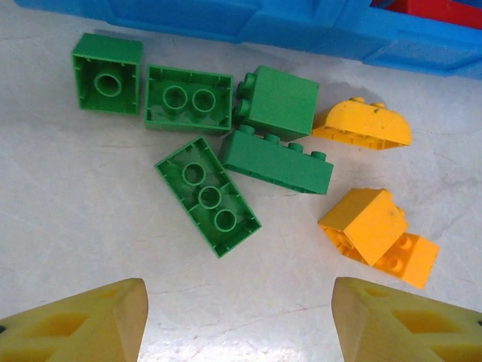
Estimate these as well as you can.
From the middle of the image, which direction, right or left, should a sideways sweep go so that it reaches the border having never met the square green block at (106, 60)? Right
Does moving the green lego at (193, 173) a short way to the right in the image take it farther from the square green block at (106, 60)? Yes
